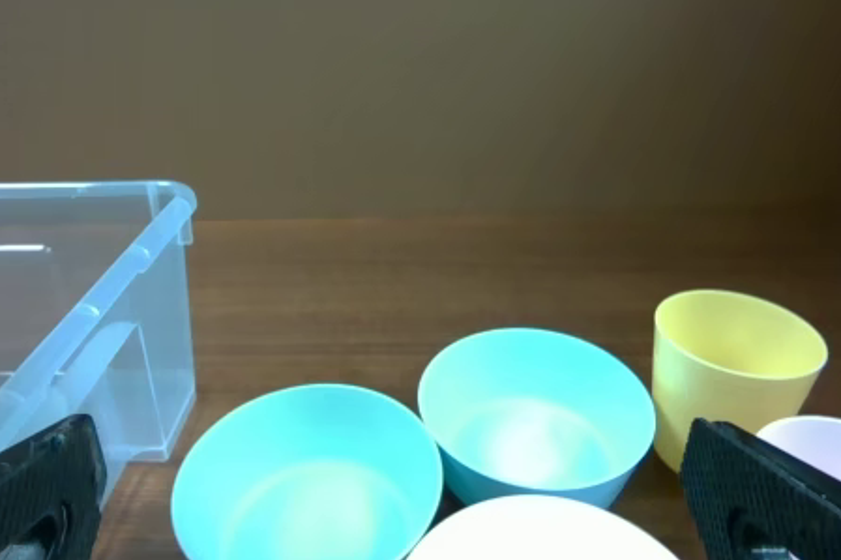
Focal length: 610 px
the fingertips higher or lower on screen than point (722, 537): Higher.
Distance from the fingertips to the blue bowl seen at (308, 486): 25.0 cm.
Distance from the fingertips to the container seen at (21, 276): 34.8 cm.
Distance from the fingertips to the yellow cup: 30.8 cm.
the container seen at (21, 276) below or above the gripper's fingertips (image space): Above.
